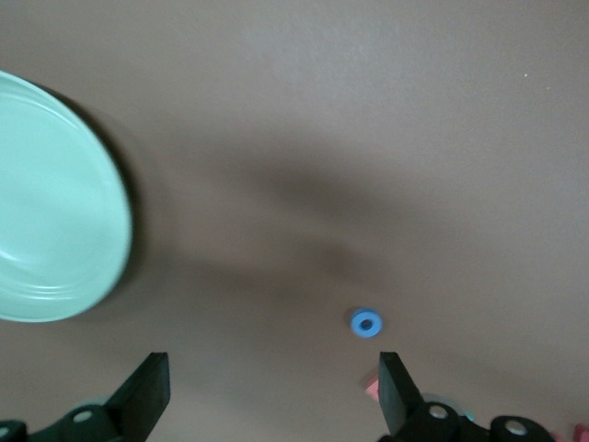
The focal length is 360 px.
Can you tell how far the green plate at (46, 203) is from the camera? 0.291 metres
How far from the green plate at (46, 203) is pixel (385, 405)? 0.299 metres
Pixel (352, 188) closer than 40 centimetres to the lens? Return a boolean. True
